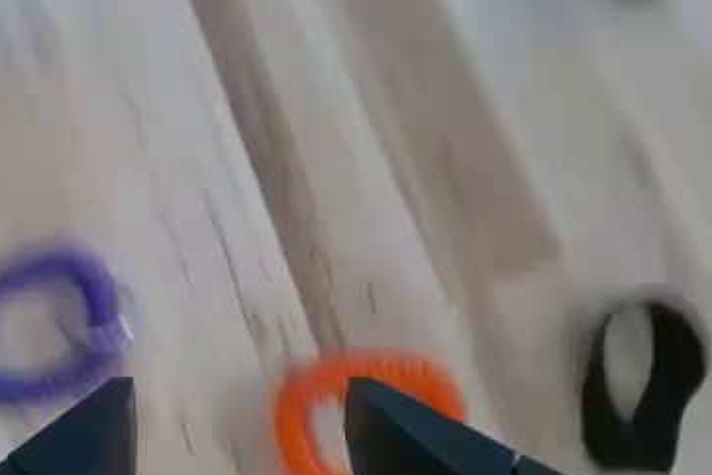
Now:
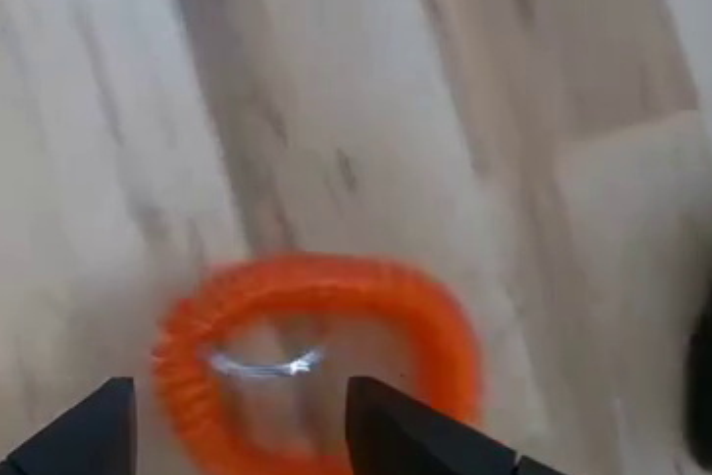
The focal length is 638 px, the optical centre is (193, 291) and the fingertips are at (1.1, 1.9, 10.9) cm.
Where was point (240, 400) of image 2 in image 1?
[320, 442]
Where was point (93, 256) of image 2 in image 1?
[225, 355]
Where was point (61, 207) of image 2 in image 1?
[205, 325]
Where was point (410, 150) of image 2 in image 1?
[407, 284]
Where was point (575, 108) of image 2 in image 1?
[496, 259]
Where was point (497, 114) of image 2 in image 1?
[453, 262]
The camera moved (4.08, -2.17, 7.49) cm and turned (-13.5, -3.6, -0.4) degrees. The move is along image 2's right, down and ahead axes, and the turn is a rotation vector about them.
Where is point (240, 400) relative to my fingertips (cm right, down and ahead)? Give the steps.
In image 1: (320, 442)
Lens distortion: small
With the camera's turn undone = (320, 442) rotated by (13.5, 3.6, 0.4) degrees = (358, 291)
Parallax in x = 358 - 240 = 118 px
Pixels from centre = 358 - 193 = 165 px
Depth = (focal length × move right - pixels from centre × move ahead) / parallax = (638 × 4.08 - 165 × 7.49) / 118 = (2603.04 - 1235.85) / 118 = 1367.19 / 118 = 11.6 cm
Right of the camera = (x - centre x) × depth / focal length = (240 - 193) × 11.6 / 638 = 0.9 cm
Down from the camera = (y - centre y) × depth / focal length = (400 - 291) × 11.6 / 638 = 2.0 cm
Offset = (right, down, depth) - fingertips = (0.9, 2.0, 11.6) - (1.1, 1.9, 10.9) = (-0.2, 0.1, 0.7) cm
Between the fingers? maybe
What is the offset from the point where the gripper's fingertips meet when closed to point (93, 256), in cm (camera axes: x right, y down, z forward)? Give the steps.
In image 1: (225, 355)
Lens distortion: small
With the camera's turn undone = (225, 355) rotated by (13.5, 3.6, 0.4) degrees = (266, 204)
Parallax in x = 266 - 93 = 173 px
Pixels from centre = 266 - 193 = 73 px
Depth = (focal length × move right - pixels from centre × move ahead) / parallax = (638 × 4.08 - 73 × 7.49) / 173 = (2603.04 - 546.77) / 173 = 2056.27 / 173 = 11.9 cm
Right of the camera = (x - centre x) × depth / focal length = (93 - 193) × 11.9 / 638 = -1.9 cm
Down from the camera = (y - centre y) × depth / focal length = (256 - 291) × 11.9 / 638 = -0.7 cm
Offset = (right, down, depth) - fingertips = (-1.9, -0.7, 11.9) - (1.1, 1.9, 10.9) = (-3.0, -2.6, 1.0) cm
Between the fingers? no
